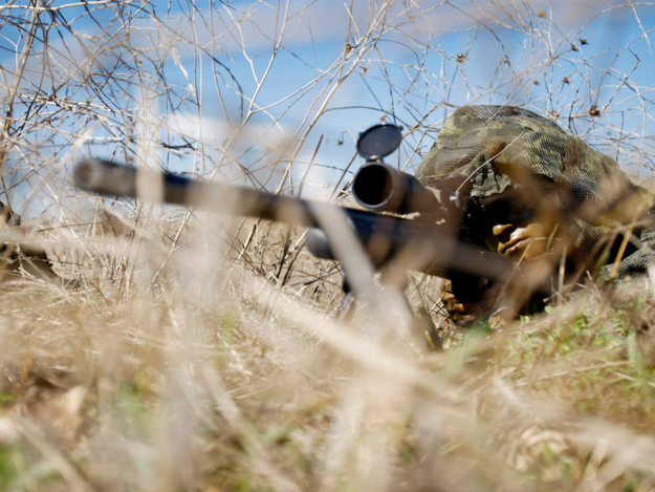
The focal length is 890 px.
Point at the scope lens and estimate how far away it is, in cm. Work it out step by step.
Location: (373, 186)
Endpoints: (366, 207), (379, 165)
Span in the image = √((379 − 366)² + (207 − 165)²) = 44 px
Real span ≈ 6.0 cm
Depth = focal length × real span ÷ span in the image = 890 × 6.0 ÷ 44 = 121.4 cm
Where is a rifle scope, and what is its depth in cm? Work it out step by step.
Location: (391, 190)
Endpoints: (353, 180), (439, 205)
Span in the image = √((439 − 353)² + (205 − 180)²) = 90 px
Real span ≈ 12.2 cm
Depth = focal length × real span ÷ span in the image = 890 × 12.2 ÷ 90 = 120.6 cm
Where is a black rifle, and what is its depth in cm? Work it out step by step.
Location: (372, 229)
Endpoints: (77, 169), (510, 263)
Span in the image = √((510 − 77)² + (263 − 169)²) = 443 px
Real span ≈ 60.2 cm
Depth = focal length × real span ÷ span in the image = 890 × 60.2 ÷ 443 = 120.9 cm
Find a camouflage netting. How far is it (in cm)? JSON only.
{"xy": [576, 194], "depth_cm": 151.3}
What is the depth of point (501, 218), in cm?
154.1
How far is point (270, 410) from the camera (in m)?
0.93
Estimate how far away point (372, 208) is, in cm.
120.7
